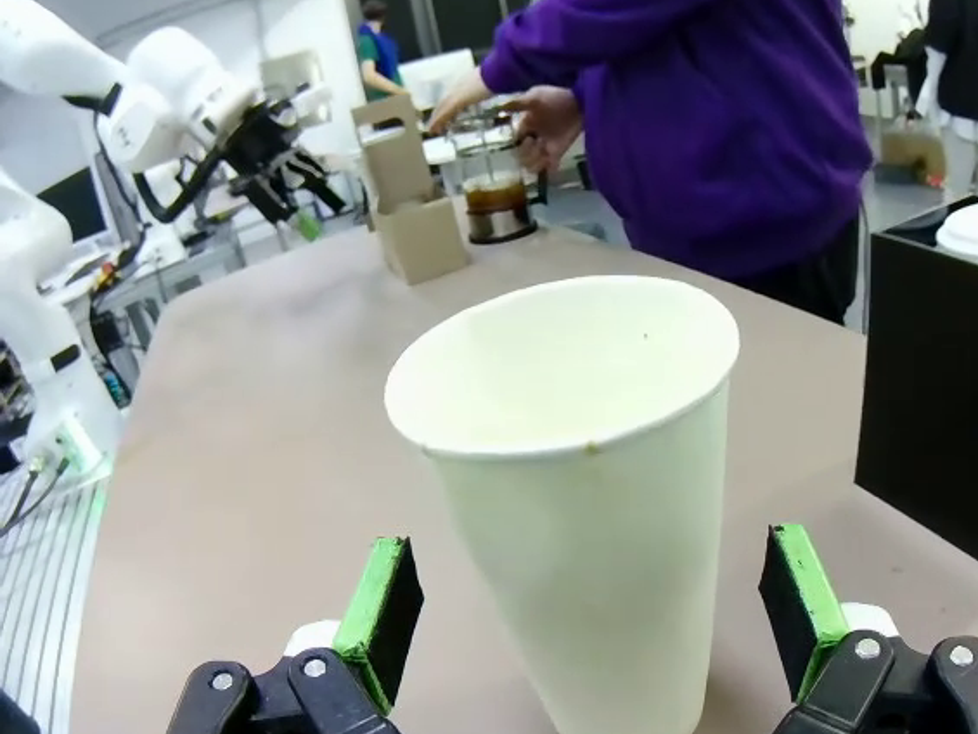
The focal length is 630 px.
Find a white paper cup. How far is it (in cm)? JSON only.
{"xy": [563, 405], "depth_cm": 19.5}
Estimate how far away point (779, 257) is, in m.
0.65
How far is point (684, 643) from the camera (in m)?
0.17
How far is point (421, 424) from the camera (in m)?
0.14
